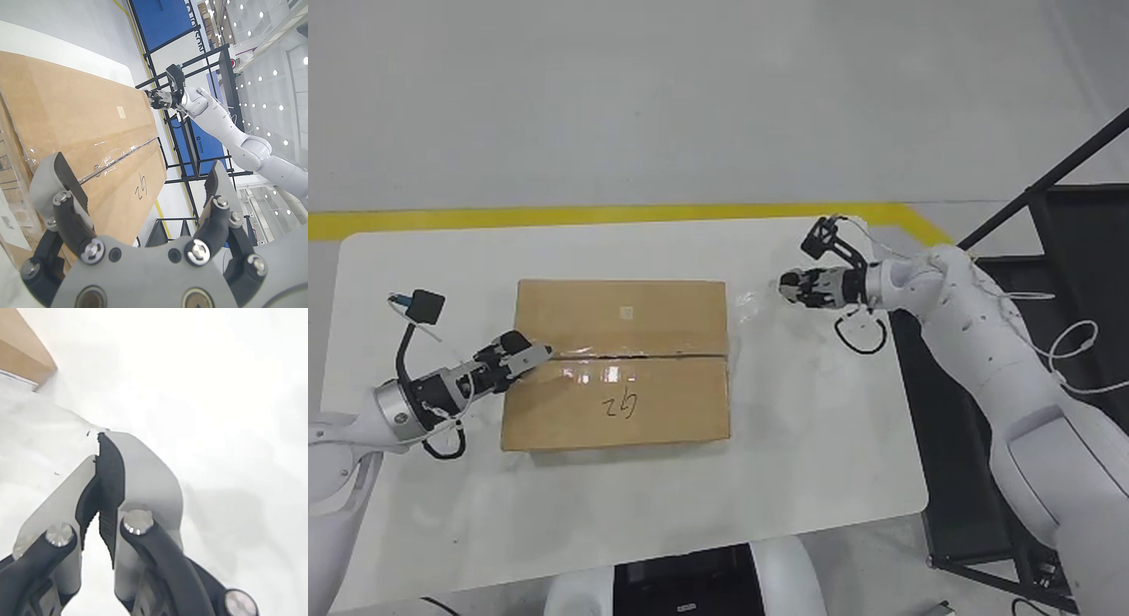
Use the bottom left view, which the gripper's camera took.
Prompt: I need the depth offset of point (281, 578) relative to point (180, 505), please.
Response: About 88 mm

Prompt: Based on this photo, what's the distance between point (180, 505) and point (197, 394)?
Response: About 120 mm

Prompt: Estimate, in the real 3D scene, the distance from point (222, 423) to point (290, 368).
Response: About 53 mm

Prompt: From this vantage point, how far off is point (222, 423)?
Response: About 196 mm

